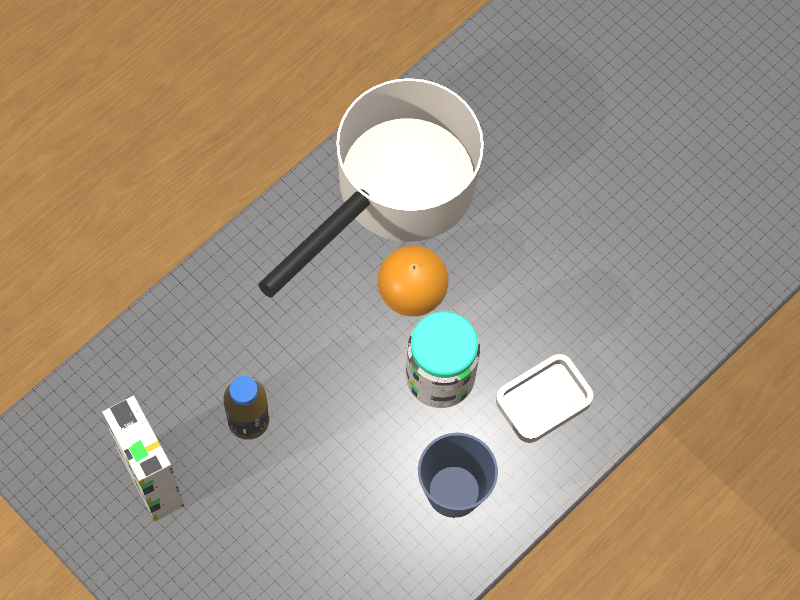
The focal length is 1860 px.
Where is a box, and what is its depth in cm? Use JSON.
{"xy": [143, 458], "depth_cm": 193.3}
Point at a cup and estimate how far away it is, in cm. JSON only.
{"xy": [457, 473], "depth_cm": 210.0}
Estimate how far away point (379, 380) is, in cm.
214.3
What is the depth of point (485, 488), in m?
2.06
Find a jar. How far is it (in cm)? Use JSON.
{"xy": [442, 359], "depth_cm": 203.3}
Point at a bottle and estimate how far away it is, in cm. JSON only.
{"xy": [246, 408], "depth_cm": 203.2}
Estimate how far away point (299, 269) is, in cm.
207.4
